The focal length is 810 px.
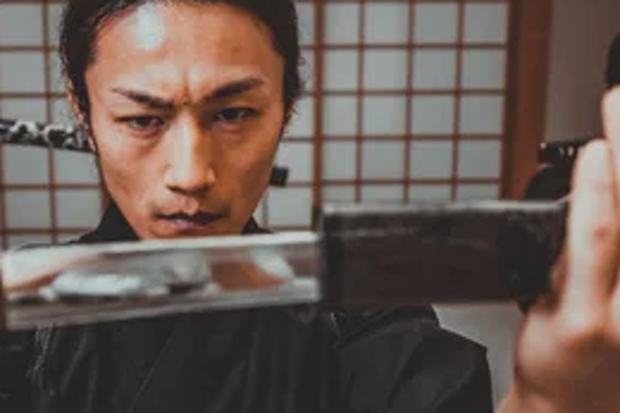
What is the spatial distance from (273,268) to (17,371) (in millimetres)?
670

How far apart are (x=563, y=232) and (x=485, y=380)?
0.53 m

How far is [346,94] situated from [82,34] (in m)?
4.61

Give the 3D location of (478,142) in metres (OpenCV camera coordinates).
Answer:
(1.19, -0.46, 6.09)

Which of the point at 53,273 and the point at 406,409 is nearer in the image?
the point at 53,273

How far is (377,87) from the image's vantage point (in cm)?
597

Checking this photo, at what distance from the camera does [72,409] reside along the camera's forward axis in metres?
1.18

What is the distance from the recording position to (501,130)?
6.04 m

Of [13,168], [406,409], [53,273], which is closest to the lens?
[53,273]

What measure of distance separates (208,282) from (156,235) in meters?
0.59

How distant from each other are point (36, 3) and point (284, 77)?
14.8ft

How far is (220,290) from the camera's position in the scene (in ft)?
2.24

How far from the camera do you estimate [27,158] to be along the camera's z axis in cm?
570

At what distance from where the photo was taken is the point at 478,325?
4.80m

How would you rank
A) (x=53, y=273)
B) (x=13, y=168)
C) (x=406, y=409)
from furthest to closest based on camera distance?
(x=13, y=168) > (x=406, y=409) > (x=53, y=273)

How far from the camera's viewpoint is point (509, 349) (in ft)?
14.1

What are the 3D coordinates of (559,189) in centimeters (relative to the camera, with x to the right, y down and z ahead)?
(93, -6, 324)

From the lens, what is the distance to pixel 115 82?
124 cm

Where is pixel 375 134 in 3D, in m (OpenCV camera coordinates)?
(0.46, -0.52, 6.05)

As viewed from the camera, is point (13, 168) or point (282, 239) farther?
point (13, 168)

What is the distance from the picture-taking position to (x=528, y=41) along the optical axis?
5.74m

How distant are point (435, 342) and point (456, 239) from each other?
0.56 metres

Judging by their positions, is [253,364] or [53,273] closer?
[53,273]
